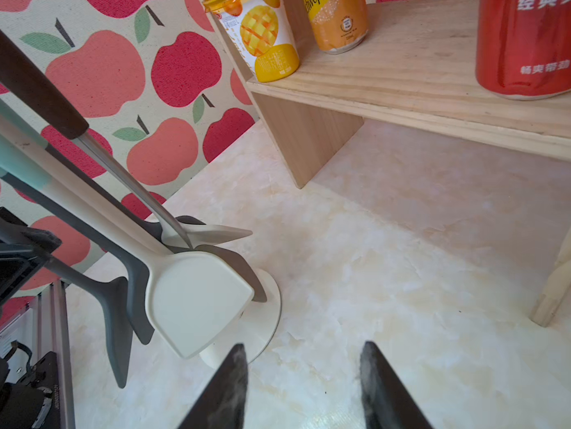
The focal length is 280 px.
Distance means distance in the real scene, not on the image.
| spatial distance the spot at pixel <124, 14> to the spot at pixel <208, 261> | 0.592m |
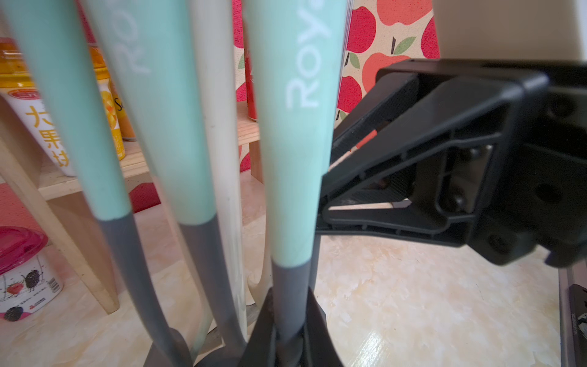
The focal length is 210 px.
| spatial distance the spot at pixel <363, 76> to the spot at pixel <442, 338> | 0.721m |
